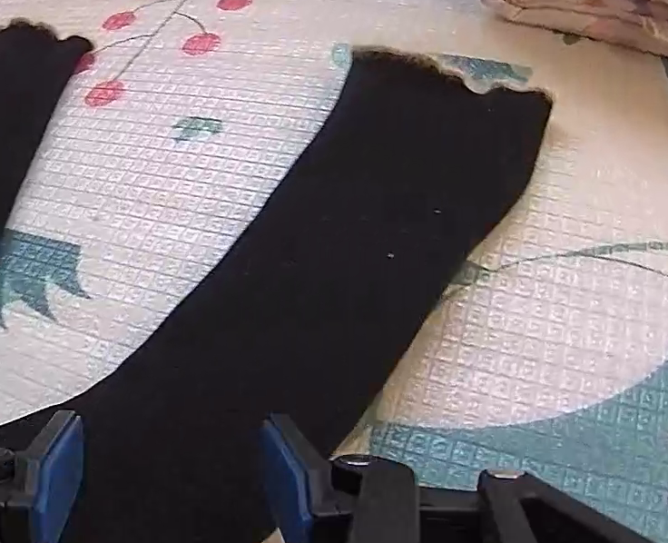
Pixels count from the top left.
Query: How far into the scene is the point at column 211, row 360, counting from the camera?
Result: 228 millimetres
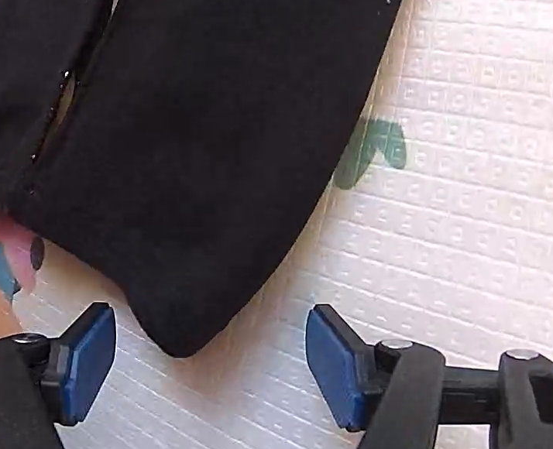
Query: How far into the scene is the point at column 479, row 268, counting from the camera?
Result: 149 millimetres
